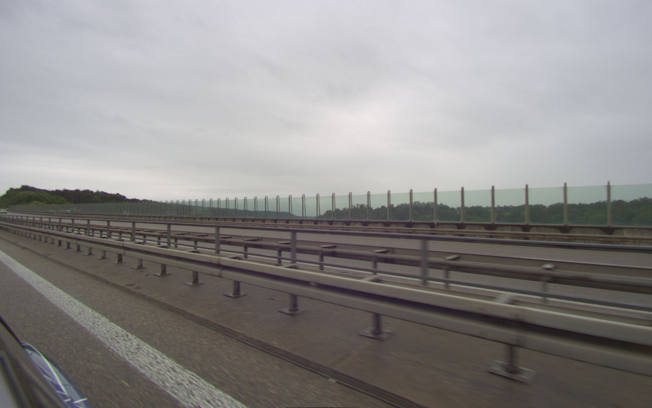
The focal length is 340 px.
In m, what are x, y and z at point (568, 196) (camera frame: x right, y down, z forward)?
(14.68, -0.38, 20.10)

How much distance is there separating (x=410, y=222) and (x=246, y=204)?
2201 cm

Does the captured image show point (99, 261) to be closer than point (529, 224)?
Yes

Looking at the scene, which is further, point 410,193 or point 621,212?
point 410,193

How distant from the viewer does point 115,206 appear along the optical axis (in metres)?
72.0

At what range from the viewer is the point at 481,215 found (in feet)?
76.4

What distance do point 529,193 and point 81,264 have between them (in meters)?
23.3

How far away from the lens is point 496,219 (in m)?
22.6

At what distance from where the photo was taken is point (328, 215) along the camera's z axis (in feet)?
106

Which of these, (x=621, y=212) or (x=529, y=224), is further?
(x=529, y=224)

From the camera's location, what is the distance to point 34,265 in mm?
9629

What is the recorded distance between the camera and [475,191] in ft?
77.2

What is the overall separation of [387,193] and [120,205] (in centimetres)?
6392

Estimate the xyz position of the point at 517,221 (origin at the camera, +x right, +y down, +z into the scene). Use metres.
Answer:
(12.68, 1.16, 21.82)

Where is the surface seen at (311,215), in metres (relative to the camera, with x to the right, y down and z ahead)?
(-0.97, 1.18, 33.91)

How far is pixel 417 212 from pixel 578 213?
10017mm

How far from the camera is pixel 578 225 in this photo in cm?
1968

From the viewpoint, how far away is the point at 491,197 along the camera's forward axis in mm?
22899

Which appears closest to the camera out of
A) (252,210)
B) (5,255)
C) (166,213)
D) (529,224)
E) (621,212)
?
(5,255)

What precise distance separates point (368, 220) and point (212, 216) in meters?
25.1

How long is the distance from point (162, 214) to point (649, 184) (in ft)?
196

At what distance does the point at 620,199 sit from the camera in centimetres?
1853

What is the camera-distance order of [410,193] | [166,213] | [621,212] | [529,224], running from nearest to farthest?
[621,212]
[529,224]
[410,193]
[166,213]
